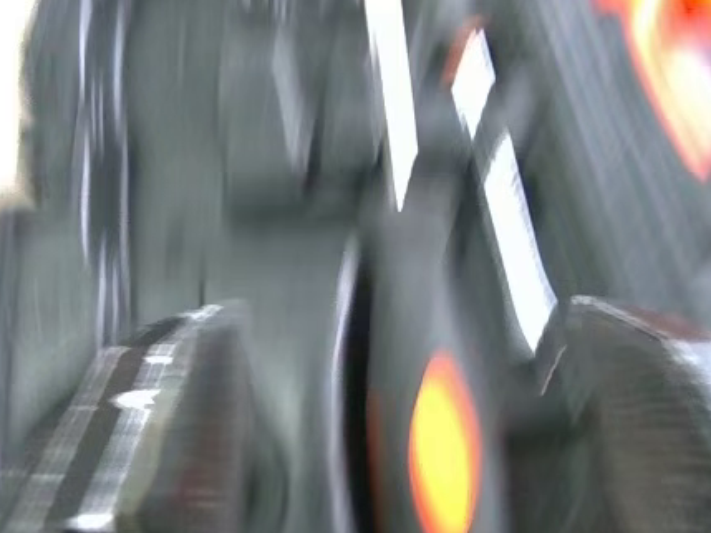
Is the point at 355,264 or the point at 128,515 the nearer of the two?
the point at 128,515

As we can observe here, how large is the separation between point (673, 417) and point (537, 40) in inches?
5.30

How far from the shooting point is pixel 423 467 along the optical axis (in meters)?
0.096

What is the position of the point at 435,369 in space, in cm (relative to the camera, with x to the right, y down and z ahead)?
(1.2, 1.6, 10.3)

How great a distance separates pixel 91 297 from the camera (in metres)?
0.127

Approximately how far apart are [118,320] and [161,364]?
64 mm

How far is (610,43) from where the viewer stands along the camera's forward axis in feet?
0.585

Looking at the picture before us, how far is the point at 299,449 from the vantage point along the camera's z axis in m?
0.100

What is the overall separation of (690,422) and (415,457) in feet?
0.144

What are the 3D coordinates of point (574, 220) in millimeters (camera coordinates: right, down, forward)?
(50, -10, 151)

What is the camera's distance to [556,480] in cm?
9.4

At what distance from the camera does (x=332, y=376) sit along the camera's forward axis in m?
0.105

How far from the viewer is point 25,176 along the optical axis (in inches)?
7.31

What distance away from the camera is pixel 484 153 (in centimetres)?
15.9

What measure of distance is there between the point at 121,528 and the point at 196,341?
2.1 cm

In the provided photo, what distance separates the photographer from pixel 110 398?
6.0 centimetres

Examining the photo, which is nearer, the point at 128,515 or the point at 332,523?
the point at 128,515

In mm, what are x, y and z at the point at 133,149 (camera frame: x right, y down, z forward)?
(-61, -32, 176)
